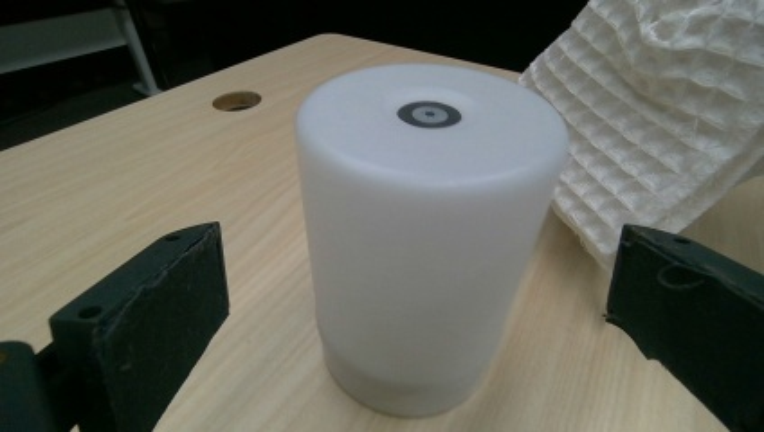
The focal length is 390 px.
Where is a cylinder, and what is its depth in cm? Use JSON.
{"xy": [424, 234], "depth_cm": 10.3}
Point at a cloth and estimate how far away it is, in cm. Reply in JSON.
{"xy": [658, 116], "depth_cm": 16.9}
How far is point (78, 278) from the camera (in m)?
0.221
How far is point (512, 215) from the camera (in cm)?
10.3
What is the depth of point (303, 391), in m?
0.174
